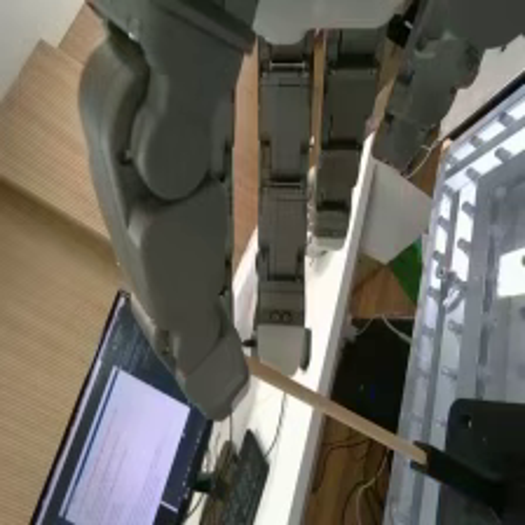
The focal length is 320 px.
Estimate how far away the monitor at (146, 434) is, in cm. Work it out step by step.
Actual size ≈ 32.5 cm
Edges: (76, 407), (203, 456)
Apparent size = √((203 − 76)² + (456 − 407)²) = 136 px
Depth = focal length × actual size / apparent size = 320 × 32.5 / 136 = 76.5 cm
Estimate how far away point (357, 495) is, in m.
1.355
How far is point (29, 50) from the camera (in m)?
2.470
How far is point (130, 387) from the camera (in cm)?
79.9
